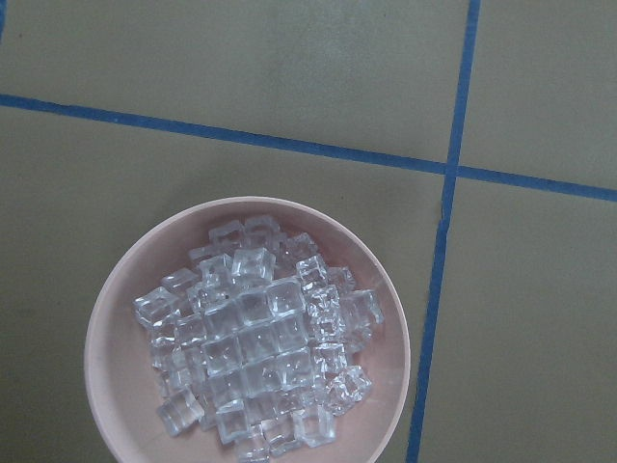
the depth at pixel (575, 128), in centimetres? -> Approximately 39.3 centimetres.
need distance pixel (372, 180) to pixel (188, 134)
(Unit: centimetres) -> About 16.3 centimetres.
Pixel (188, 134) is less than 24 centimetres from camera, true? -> No.
